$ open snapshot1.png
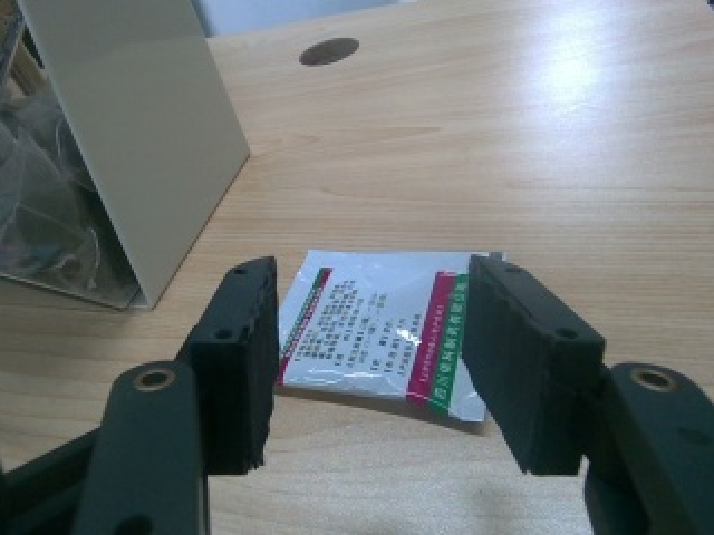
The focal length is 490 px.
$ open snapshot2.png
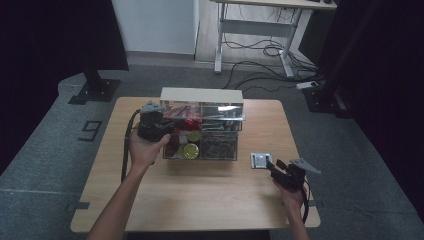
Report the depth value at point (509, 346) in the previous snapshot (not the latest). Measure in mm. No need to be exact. about 81 mm
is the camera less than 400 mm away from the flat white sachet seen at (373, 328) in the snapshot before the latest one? yes
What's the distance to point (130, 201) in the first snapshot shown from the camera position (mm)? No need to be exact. about 203 mm
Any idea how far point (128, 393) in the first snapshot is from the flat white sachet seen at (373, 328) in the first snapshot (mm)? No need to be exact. about 119 mm
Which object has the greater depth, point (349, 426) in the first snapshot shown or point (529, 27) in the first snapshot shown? point (529, 27) in the first snapshot shown
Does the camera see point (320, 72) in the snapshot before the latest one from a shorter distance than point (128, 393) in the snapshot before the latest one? no
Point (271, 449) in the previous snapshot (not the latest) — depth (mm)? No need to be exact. about 161 mm
